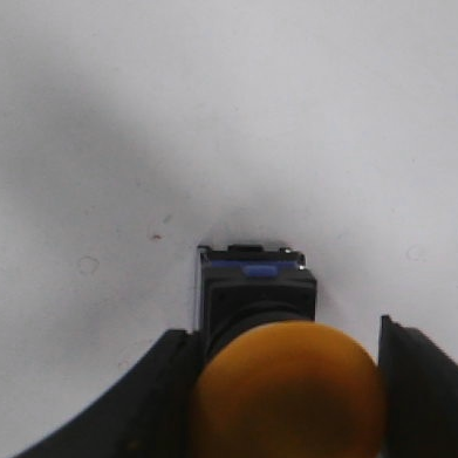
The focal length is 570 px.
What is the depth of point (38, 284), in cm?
16.0
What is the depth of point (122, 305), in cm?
16.9
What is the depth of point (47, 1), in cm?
14.7
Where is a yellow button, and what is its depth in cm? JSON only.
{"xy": [288, 425], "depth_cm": 10.6}
